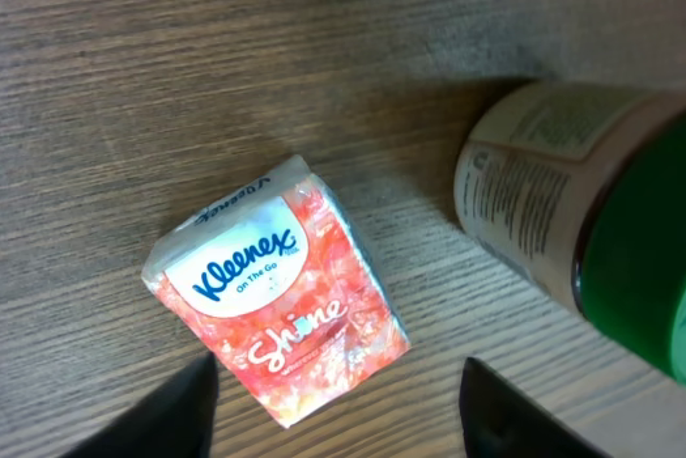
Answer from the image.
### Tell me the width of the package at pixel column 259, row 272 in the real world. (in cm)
5.2

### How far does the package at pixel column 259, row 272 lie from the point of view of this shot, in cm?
11.6

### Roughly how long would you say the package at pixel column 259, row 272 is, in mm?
76

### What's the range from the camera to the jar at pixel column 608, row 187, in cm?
9.8

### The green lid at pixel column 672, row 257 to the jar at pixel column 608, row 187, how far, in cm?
2.0

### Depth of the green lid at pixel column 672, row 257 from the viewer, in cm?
8.6

